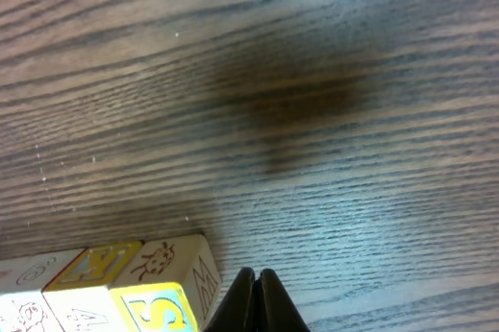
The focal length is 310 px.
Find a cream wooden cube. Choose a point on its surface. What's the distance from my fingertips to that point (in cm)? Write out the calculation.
Where the fingertips would meet: at (255, 285), depth ≈ 9.5 cm
Cream wooden cube: at (165, 288), depth ≈ 11.0 cm
Forward = object depth - fingertip depth = 11.0 - 9.5 = 1.5 cm
Right of the fingertips ≈ -3.2 cm
Down from the fingertips ≈ 0.6 cm
Distance = sqrt(forward^2 + right^2 + down^2) = sqrt(1.5^2 + (-3.2)^2 + 0.6^2) = 3.6 cm
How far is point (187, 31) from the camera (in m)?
0.105
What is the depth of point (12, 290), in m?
0.125
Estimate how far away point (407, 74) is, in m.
0.101
